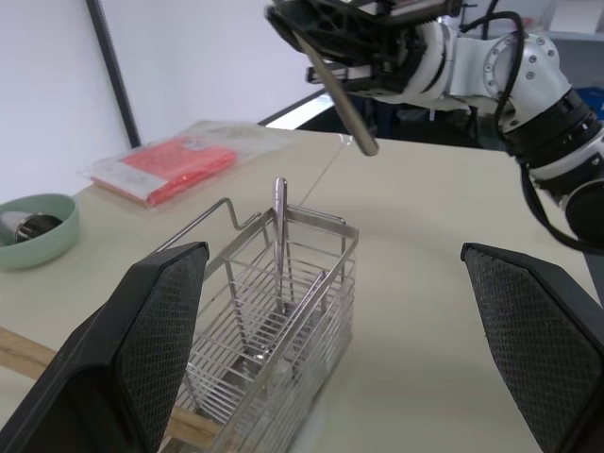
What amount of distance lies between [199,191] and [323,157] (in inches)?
9.80

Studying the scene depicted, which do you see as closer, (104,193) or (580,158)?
(580,158)

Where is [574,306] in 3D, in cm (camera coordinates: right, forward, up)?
(4.8, 6.4, -1.4)

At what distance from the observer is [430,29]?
0.26 metres

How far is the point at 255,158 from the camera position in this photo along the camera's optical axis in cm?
74.4

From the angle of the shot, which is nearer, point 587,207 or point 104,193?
point 587,207

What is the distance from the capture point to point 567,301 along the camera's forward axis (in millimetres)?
65

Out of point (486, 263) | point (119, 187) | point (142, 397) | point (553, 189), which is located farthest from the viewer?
point (119, 187)

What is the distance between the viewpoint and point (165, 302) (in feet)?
0.24

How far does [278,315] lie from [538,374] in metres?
0.29

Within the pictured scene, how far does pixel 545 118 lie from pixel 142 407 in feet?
1.07

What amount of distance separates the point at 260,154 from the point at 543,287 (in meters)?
0.71

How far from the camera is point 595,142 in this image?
0.28m

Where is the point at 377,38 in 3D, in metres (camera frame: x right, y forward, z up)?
(0.049, 0.241, 0.124)

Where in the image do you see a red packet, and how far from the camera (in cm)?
(175, 165), 68.1 cm

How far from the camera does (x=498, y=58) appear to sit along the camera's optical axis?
0.899 feet

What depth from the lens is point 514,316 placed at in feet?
0.26

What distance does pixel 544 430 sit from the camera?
0.07 meters
